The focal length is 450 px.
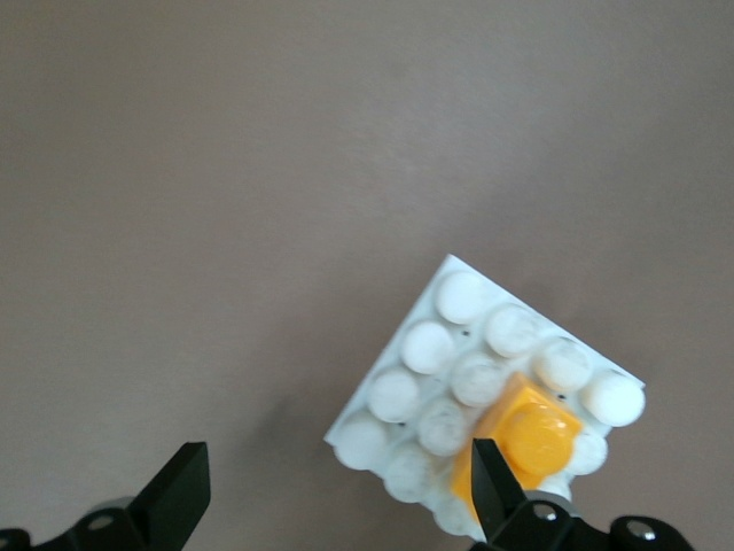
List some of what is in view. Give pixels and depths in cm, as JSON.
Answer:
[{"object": "yellow block", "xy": [530, 436], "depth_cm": 18.9}]

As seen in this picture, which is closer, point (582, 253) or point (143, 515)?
point (143, 515)

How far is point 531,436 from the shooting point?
0.189 m

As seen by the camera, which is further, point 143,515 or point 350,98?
point 350,98

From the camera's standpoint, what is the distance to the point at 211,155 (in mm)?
249

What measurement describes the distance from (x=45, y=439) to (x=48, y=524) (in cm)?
5.4

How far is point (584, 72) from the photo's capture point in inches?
9.17

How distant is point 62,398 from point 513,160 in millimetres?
297

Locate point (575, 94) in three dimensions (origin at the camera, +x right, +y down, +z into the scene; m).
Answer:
(0.108, -0.098, 0.234)

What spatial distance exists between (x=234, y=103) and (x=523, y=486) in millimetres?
242

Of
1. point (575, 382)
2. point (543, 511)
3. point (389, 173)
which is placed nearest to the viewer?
point (543, 511)

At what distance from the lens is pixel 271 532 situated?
0.265m

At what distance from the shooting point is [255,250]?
9.90 inches

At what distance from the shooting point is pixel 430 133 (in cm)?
24.0

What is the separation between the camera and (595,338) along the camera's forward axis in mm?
243

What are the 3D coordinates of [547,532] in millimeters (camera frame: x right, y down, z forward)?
(39, 55, 97)

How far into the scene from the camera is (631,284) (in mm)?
239

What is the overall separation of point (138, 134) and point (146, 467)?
0.196m
